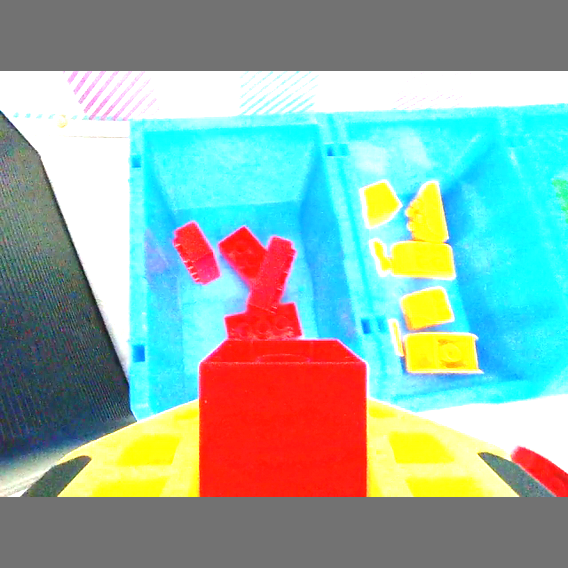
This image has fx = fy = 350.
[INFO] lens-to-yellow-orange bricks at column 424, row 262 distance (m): 0.342
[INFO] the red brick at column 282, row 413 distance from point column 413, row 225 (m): 0.341
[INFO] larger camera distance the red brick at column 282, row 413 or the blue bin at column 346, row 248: blue bin
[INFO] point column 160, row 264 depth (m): 0.263
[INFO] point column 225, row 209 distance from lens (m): 0.354
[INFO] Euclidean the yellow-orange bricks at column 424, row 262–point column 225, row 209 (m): 0.205
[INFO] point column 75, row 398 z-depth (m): 0.206
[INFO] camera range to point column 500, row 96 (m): 0.398
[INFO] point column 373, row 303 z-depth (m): 0.228
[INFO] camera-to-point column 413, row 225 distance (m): 0.360
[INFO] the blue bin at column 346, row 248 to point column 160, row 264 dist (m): 0.138
